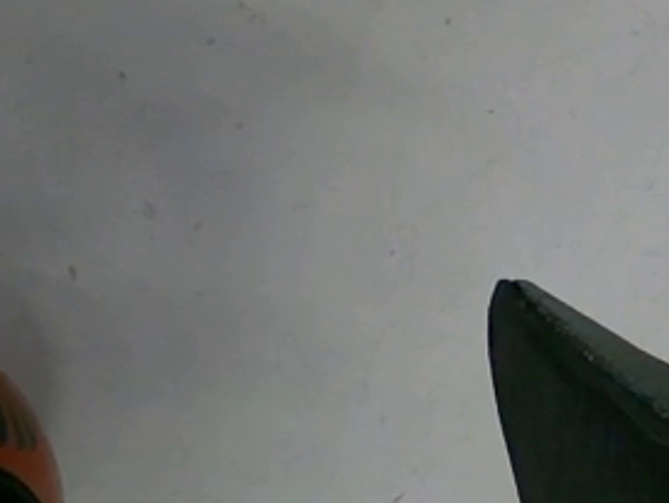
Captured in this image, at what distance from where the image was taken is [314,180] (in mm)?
261

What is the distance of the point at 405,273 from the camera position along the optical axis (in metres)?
0.291

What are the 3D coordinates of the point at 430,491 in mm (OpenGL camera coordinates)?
(32, -82, -337)

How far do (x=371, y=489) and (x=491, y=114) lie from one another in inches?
5.07

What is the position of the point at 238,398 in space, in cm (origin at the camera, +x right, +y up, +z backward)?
(-2.8, -4.2, -27.8)

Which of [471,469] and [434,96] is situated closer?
[434,96]

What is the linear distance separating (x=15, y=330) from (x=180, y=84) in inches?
2.86

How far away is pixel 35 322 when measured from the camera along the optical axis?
0.235m

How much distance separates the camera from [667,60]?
0.311 meters

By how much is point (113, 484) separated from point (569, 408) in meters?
0.184

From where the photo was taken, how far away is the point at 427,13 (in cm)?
25.7

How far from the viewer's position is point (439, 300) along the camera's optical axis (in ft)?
0.995

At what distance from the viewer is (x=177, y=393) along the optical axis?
0.266 metres

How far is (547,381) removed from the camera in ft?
0.399

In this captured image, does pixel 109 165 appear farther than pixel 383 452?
No

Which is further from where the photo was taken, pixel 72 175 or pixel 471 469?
pixel 471 469

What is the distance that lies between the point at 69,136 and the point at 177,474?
0.109 meters

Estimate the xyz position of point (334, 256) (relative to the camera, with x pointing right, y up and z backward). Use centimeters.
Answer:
(0.0, -0.1, -27.5)

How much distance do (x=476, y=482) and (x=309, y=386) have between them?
9.1cm

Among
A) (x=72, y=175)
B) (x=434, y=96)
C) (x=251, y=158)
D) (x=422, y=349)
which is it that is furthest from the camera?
(x=422, y=349)

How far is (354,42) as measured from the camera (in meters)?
0.249

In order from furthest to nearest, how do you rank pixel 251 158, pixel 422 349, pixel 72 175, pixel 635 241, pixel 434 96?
pixel 635 241 → pixel 422 349 → pixel 434 96 → pixel 251 158 → pixel 72 175

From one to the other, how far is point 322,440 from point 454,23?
13.2 cm
